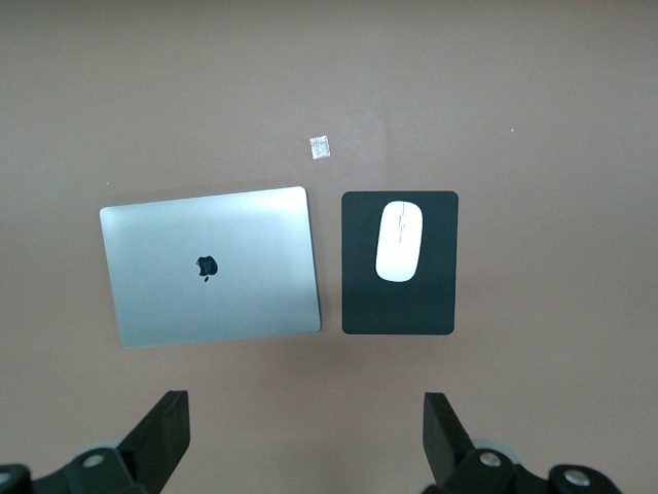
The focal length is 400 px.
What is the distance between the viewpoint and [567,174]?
546 mm

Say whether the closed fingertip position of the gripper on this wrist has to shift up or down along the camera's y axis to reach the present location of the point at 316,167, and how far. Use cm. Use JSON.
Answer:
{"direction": "up", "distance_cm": 18.1}

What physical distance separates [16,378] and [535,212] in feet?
2.706

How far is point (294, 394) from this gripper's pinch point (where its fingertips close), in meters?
0.469

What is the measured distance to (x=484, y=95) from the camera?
53.8 cm

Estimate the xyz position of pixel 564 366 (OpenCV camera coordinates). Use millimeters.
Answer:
(341, 169, 579)

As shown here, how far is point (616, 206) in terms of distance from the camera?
0.548 metres

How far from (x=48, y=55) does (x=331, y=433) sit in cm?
68.8

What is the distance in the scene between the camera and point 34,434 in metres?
0.635

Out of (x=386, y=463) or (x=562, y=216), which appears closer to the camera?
(x=562, y=216)

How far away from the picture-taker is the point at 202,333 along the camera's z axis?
590 millimetres

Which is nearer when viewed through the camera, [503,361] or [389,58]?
[389,58]

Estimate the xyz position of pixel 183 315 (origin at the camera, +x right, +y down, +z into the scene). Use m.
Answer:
(-0.219, 0.094, 0.586)

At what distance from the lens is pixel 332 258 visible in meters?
0.576

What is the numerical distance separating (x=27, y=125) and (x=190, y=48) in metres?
0.266

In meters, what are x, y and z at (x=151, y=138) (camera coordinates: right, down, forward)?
(-0.258, -0.162, 0.567)

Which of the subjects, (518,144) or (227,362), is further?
(227,362)

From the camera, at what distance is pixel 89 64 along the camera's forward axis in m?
0.558

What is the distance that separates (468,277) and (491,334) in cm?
9.3

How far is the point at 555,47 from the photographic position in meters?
0.526

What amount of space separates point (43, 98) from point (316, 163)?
403 millimetres

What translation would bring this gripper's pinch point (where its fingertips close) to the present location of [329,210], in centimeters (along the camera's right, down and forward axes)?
(0.6, -12.0, 40.4)

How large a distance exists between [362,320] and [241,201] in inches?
9.63

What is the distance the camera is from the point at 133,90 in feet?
1.837

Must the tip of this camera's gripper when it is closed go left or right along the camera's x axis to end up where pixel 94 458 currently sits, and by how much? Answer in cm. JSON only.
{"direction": "left", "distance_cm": 5.3}
